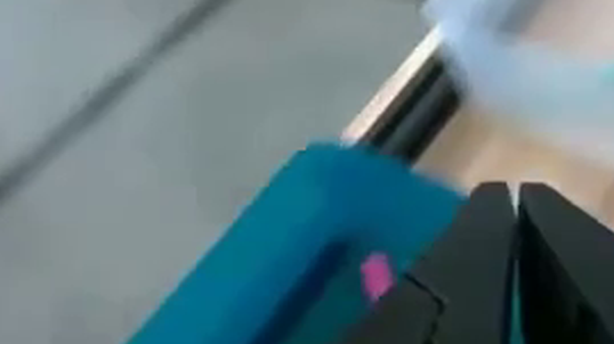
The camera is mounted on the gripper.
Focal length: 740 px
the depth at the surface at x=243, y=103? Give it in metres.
Its depth is about 1.739 m.
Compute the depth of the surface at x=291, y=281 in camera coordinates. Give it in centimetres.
Somewhere near 30.8 cm.
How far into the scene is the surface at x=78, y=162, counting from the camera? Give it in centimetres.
Looks like 178.0 cm.
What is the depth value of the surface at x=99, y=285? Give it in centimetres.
It's roughly 153.6 cm from the lens.
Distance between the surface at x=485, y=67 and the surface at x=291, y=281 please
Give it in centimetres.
Looks like 12.1 cm.
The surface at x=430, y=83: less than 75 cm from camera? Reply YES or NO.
YES
